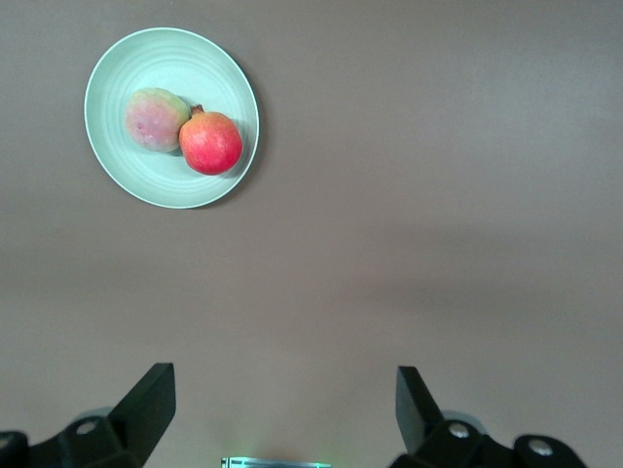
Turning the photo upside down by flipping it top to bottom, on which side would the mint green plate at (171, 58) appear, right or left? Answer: left
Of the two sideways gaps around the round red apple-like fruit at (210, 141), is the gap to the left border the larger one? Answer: no
